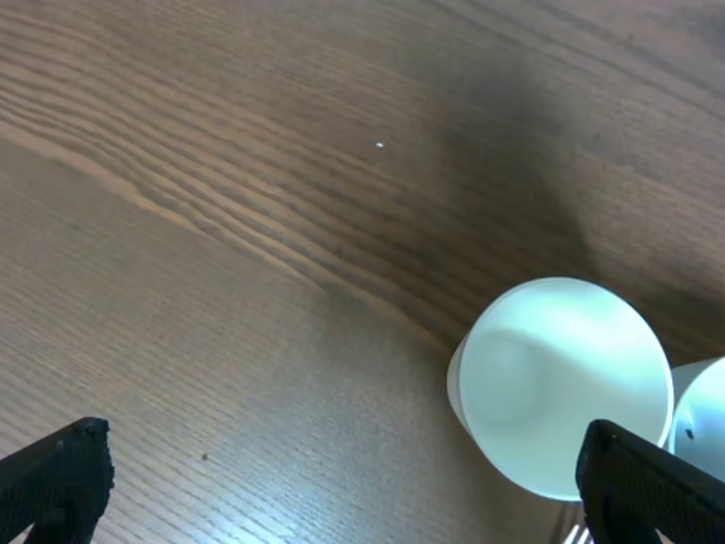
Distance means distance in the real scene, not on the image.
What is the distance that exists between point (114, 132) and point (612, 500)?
0.31 meters

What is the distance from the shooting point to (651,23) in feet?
1.04

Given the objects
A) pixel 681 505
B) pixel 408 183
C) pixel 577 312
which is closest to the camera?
pixel 681 505

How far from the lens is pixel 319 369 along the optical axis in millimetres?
263

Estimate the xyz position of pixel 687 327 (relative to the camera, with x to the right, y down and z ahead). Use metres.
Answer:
(0.175, 0.030, 0.272)

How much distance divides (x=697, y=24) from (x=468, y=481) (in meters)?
0.31

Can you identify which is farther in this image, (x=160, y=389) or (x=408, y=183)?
(x=408, y=183)

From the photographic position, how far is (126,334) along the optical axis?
0.26m

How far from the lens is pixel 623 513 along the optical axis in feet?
0.26

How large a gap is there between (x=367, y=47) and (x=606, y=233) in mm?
182

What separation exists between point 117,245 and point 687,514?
284 millimetres

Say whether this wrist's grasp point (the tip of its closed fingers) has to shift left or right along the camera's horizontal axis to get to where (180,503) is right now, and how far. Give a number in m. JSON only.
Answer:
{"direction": "left", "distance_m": 0.087}

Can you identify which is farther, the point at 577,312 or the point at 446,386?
the point at 446,386

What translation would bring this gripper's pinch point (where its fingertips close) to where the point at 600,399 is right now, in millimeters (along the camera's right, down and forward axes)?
(108, 21, 121)

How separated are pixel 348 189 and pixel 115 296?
14.6 cm

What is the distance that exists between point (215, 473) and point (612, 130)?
29.8 cm

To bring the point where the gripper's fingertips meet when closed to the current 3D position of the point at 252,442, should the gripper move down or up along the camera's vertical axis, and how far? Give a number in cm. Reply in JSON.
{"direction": "down", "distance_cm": 5.5}

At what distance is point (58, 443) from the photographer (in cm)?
8.0

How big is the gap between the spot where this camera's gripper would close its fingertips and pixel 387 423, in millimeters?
169

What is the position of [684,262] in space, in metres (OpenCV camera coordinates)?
(0.179, -0.005, 0.280)

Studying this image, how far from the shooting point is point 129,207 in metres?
0.28

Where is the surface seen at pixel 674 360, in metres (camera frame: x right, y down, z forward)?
(0.165, 0.047, 0.267)

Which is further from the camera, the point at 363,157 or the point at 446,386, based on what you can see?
the point at 363,157

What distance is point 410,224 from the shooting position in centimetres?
28.3

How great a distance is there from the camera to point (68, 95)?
0.978 ft

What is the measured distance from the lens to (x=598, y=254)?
28.1 centimetres

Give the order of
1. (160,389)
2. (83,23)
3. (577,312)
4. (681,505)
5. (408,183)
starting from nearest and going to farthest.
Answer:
(681,505), (577,312), (160,389), (408,183), (83,23)
